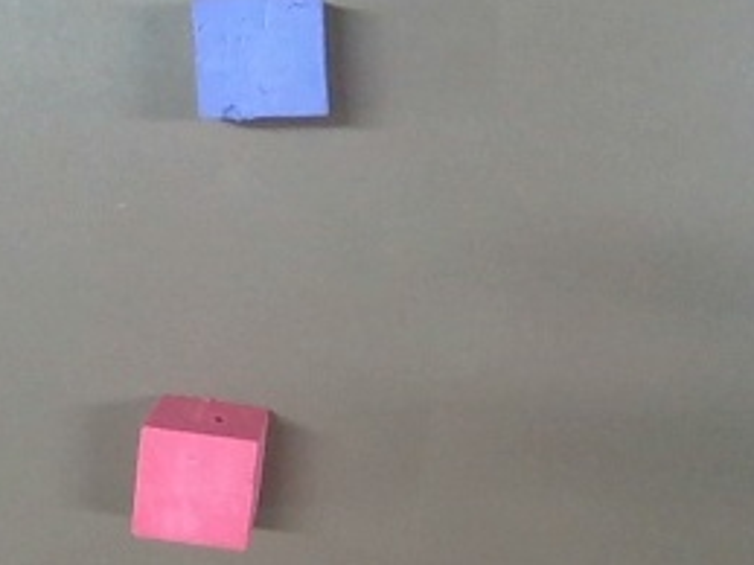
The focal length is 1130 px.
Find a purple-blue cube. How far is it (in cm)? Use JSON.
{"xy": [260, 56], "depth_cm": 53.7}
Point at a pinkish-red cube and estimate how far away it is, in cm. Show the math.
Position in the image: (202, 473)
Edges: (188, 542), (209, 401)
Span in the image = √((209 − 188)² + (542 − 401)²) = 143 px
True span ≈ 7.5 cm
Depth = focal length × true span / span in the image = 1130 × 7.5 / 143 = 59.3 cm
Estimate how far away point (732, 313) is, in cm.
61.3
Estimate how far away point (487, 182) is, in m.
0.60
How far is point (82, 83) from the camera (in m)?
0.60
